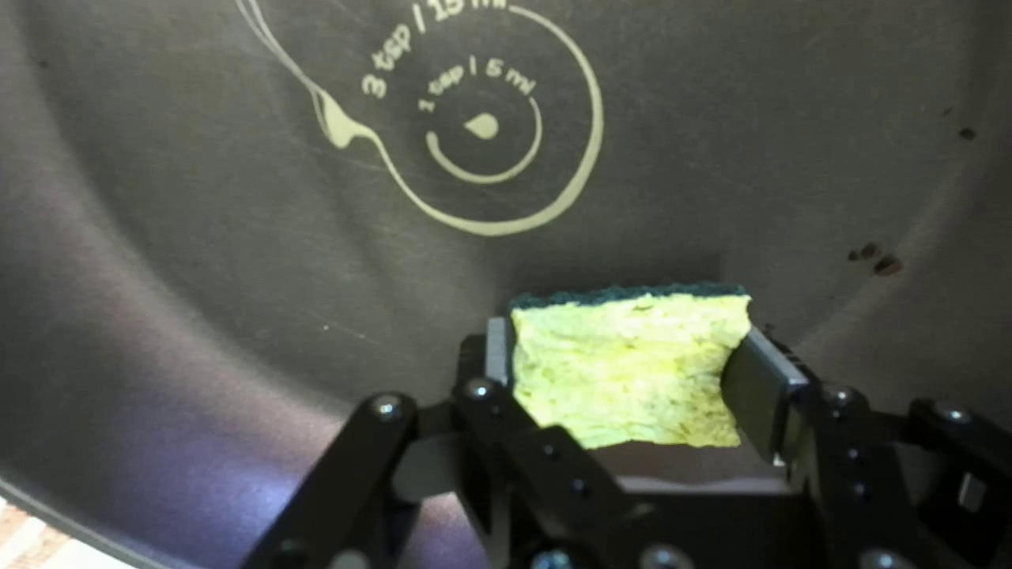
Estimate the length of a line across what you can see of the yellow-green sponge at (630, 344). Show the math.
Physical size ~ 4.4 cm
Opposite edges: (630, 289), (632, 441)
Apparent size = sqrt((632 - 630)**2 + (441 - 289)**2) = 152 px
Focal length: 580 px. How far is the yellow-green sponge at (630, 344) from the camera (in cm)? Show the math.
Distance = focal length * physical size / apparent size = 580 * 4.4 / 152 = 16.8 cm
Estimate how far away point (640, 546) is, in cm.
7.4
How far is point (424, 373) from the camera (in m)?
0.190
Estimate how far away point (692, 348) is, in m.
0.154
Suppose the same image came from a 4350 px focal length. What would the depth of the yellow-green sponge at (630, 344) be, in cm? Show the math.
Distance = focal length * physical size / apparent size = 4350 * 4.4 / 152 = 125.9 cm
